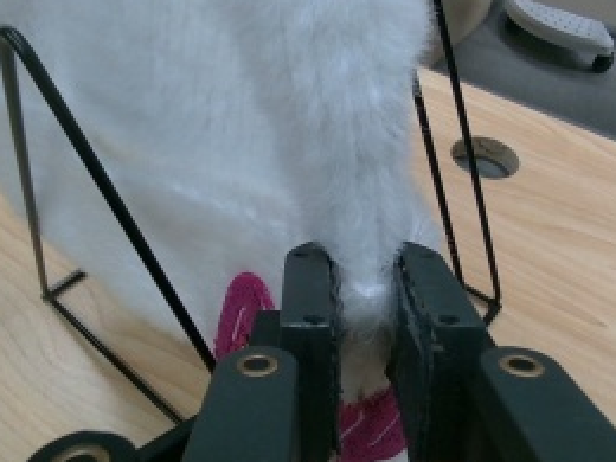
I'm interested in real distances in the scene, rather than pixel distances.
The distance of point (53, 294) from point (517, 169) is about 31.0 cm.
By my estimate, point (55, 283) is 28.2 cm from the camera.
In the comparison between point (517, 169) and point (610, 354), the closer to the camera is point (610, 354).
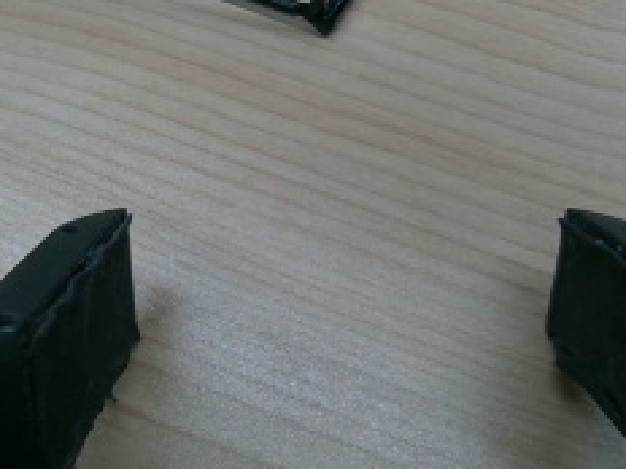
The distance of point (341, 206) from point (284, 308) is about 2.4 cm.
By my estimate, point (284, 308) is 10.8 cm from the camera.
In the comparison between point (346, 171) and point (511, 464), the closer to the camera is point (511, 464).
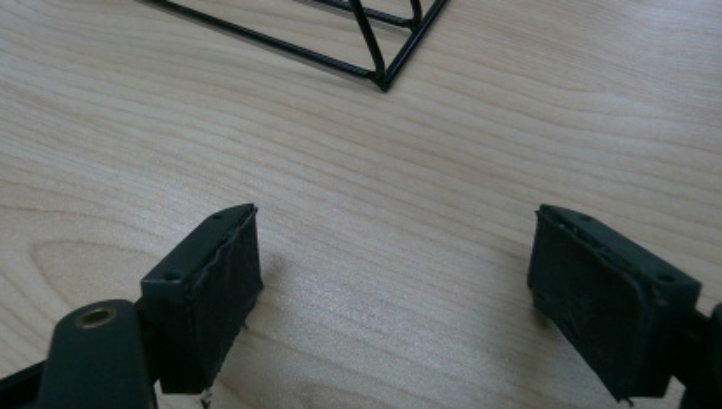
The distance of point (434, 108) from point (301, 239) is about 6.6 cm.
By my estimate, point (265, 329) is 9.9 cm from the camera.
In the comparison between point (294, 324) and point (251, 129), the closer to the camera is point (294, 324).
